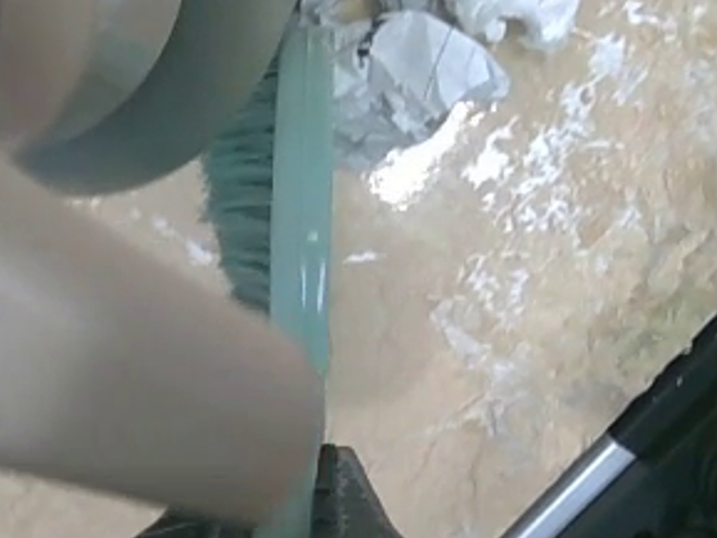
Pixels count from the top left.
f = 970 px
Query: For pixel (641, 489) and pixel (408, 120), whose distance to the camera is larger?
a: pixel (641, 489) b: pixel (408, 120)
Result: a
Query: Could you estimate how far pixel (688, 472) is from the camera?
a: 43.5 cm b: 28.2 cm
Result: b
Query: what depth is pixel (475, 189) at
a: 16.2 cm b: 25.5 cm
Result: b
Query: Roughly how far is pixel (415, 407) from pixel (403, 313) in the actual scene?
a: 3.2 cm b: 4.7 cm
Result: a
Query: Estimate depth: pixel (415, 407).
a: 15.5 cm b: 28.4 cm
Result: b
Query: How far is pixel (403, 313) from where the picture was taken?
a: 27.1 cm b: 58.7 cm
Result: a
